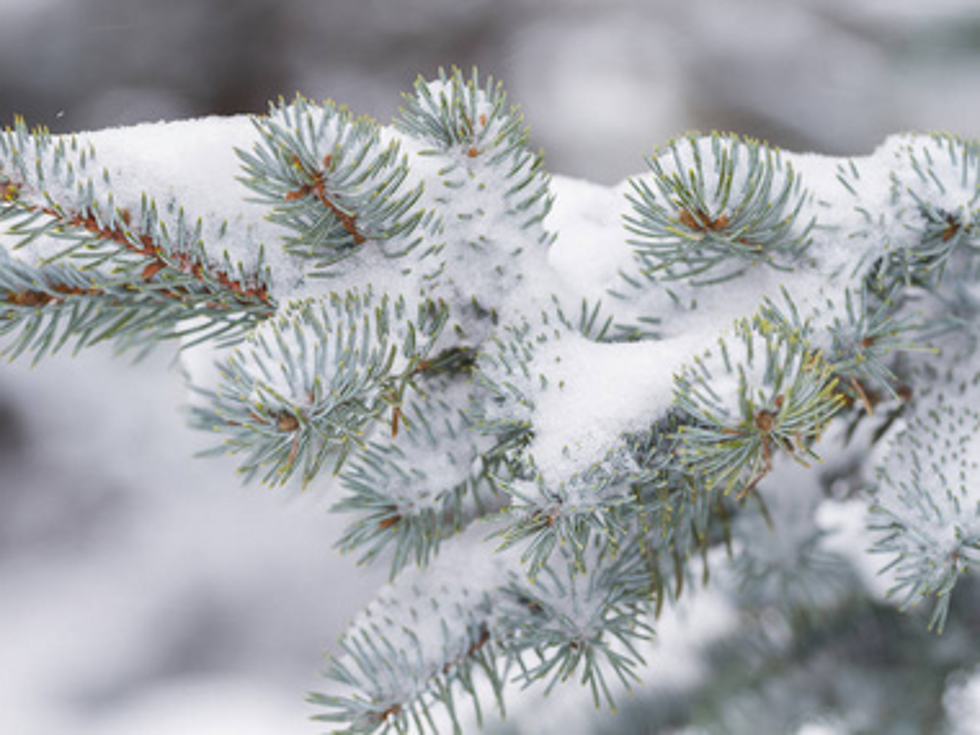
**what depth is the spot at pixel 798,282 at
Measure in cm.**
Depth: 44.7 cm.

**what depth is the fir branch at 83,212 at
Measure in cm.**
Depth: 42.4 cm.

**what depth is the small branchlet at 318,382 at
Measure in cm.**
Depth: 38.6 cm.

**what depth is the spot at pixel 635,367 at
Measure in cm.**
Depth: 42.4 cm.

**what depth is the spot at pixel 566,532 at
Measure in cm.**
Depth: 40.7 cm.

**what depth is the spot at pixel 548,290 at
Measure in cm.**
Depth: 45.8 cm.

